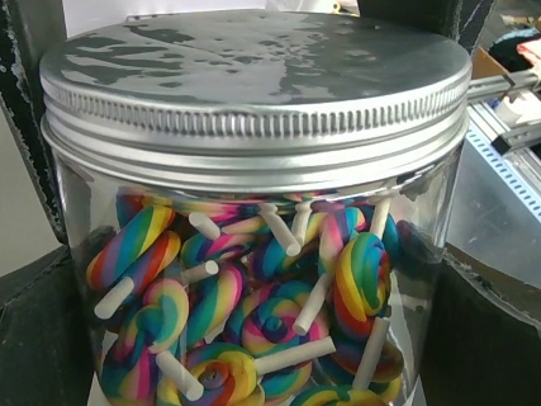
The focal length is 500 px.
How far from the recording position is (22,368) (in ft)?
0.292

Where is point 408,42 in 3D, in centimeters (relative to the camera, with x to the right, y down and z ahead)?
(2.9, -3.4, 10.3)

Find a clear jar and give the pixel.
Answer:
(257, 286)

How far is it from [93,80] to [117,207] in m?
0.020

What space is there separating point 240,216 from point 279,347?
0.027 meters

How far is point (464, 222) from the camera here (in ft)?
2.412

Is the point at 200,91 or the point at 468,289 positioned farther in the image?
the point at 468,289

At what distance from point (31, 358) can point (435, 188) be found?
0.265ft

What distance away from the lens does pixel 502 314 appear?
0.085m

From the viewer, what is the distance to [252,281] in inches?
3.27

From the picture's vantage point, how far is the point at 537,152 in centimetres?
90.8

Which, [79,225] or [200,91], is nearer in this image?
[200,91]

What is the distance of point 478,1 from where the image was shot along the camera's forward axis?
105 mm

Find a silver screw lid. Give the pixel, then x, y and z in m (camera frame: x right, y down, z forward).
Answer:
[257,84], at (-0.002, -0.018, 0.073)

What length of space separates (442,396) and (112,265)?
7.8 cm

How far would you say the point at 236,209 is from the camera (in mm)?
74

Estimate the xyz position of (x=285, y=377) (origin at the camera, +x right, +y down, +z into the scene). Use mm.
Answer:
(3, 31, 91)

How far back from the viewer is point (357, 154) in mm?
71
